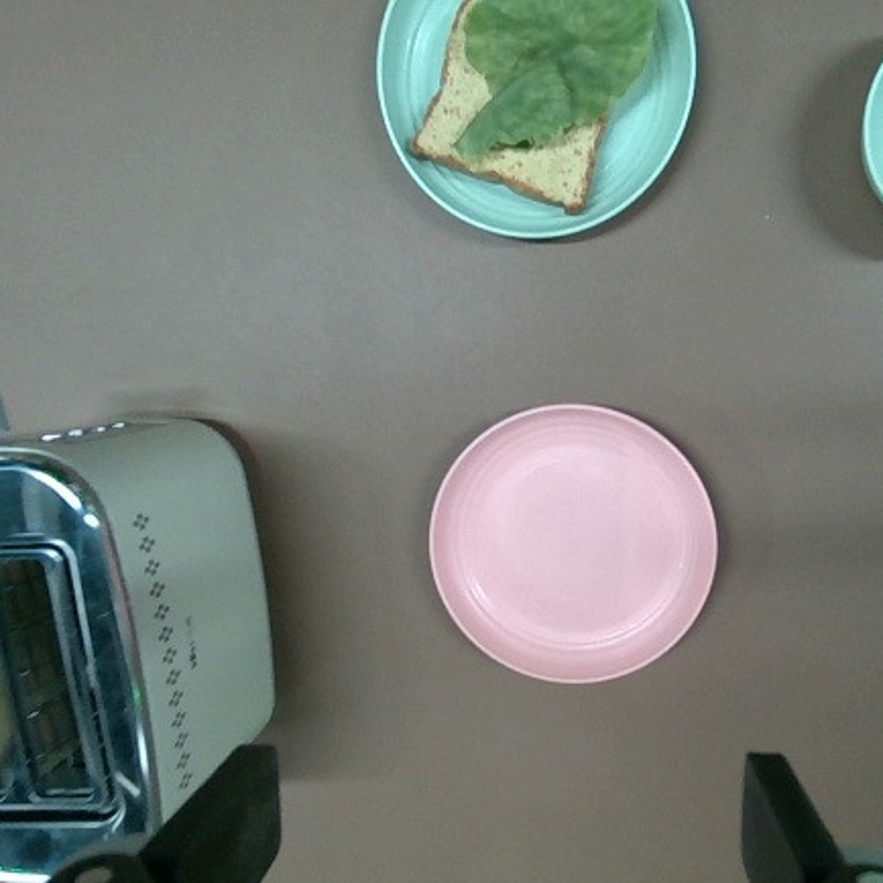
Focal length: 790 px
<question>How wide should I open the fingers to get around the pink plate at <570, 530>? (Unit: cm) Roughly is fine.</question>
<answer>Approximately 20 cm.</answer>
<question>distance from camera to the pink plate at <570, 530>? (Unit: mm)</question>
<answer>Roughly 563 mm.</answer>
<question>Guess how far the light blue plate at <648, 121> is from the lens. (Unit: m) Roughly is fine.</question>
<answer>0.50 m from the camera.</answer>
